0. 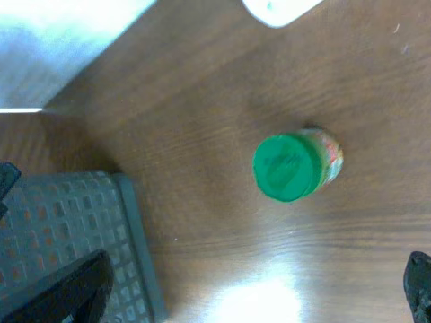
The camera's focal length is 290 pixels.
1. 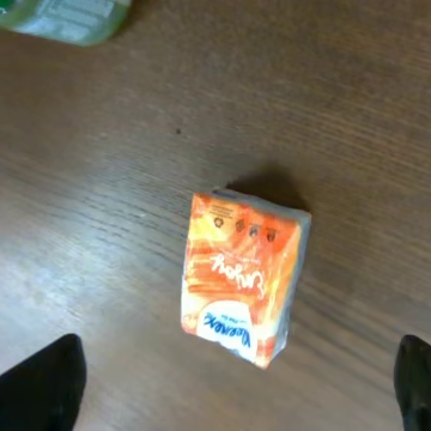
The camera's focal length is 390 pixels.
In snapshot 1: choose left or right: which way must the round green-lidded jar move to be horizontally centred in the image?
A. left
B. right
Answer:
B
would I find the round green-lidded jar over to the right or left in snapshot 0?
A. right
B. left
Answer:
A
